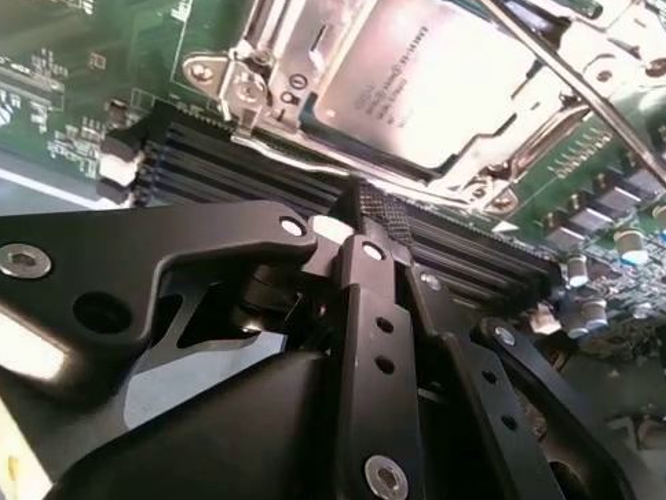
depth of the spot at pixel column 106, row 402 (centimeters) = 7.1
distance from camera to the spot at pixel column 314, row 289 (centimeters) = 11.5
the spot at pixel column 651, row 474 → the spot at pixel column 533, row 137 length (centimeters) = 8.0
shallower of the spot at pixel column 412, row 102 and the spot at pixel column 651, row 474 = spot at pixel column 651, row 474
